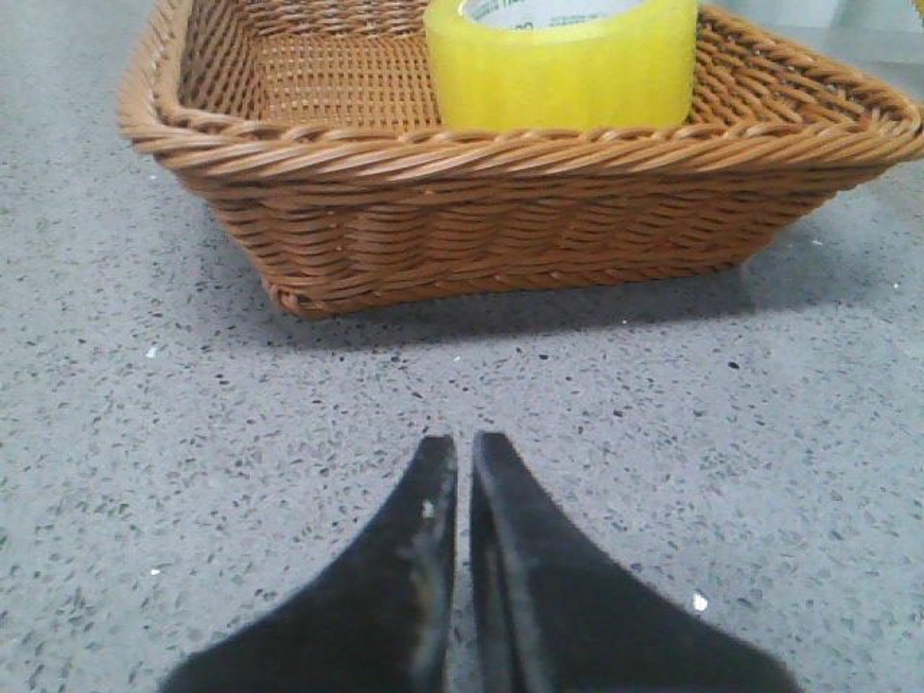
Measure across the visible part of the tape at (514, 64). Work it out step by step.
Actual span ≈ 10.2 cm
Edge pixels: (430, 64), (693, 64)
Apparent span = 693 - 430 = 263 px
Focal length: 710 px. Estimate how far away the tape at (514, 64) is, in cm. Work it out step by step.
Distance from the camera = focal length × actual span / apparent span = 710 × 10.2 / 263 = 27.5 cm
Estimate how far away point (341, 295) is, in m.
0.216
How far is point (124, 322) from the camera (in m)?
0.211
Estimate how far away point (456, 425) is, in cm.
18.7
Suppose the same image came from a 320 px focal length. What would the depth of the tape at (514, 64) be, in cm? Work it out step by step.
Distance from the camera = focal length × actual span / apparent span = 320 × 10.2 / 263 = 12.4 cm
